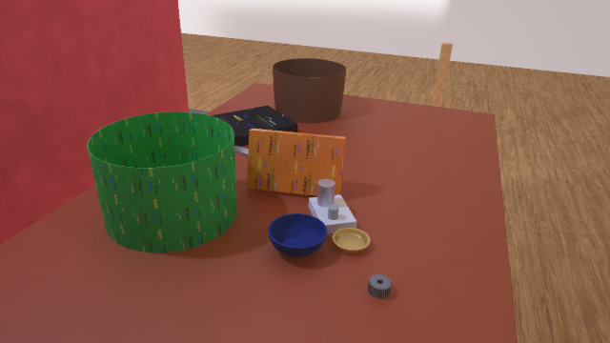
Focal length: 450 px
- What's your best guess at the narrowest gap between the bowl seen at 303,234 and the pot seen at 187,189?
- 76 mm.
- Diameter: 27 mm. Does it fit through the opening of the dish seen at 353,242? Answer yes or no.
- Yes.
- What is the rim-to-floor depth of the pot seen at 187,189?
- 134 mm.
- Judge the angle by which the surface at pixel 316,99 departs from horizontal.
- 87 degrees.
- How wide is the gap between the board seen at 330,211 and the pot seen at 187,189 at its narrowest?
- 122 mm.
